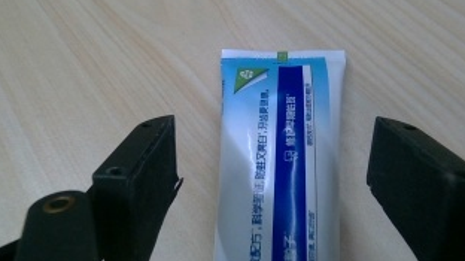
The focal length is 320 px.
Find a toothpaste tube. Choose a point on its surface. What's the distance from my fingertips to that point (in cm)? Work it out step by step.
Where the fingertips would meet: at (266, 138), depth ≈ 11.2 cm
Toothpaste tube: at (277, 237), depth ≈ 10.6 cm
Ahead = object depth - fingertip depth = 10.6 - 11.2 = -0.6 cm
Right of the fingertips ≈ 0.3 cm
Down from the fingertips ≈ 3.2 cm
Straight-line distance = √(ahead² + right² + down²) = √((-0.6)² + 0.3² + 3.2²) = 3.3 cm
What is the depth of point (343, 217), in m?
0.130
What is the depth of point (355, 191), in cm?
13.4
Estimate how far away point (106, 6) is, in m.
0.184
